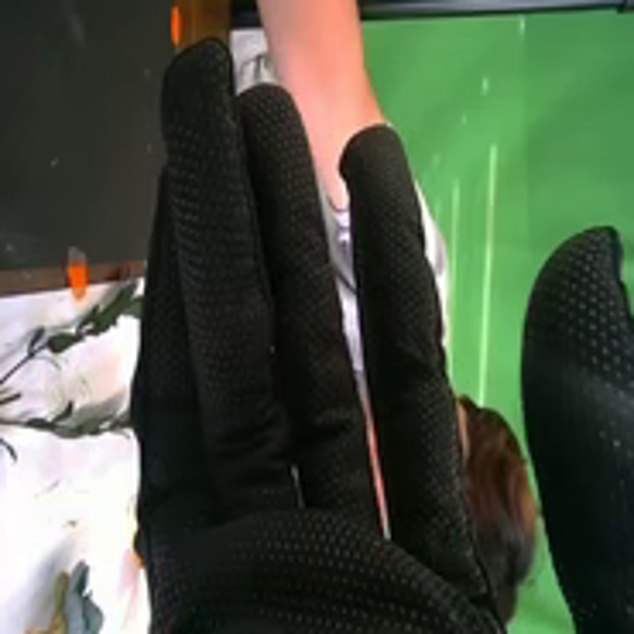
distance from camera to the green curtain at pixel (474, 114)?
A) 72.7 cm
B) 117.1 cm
B)
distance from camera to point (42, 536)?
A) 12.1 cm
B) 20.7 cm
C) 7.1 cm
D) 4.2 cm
B)
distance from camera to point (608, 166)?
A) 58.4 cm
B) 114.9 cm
B)
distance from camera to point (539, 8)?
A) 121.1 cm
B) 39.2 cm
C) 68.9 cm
B)
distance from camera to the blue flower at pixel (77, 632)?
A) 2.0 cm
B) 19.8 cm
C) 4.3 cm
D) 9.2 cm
B)
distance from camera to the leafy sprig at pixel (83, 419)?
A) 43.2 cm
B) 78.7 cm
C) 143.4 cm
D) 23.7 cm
D)
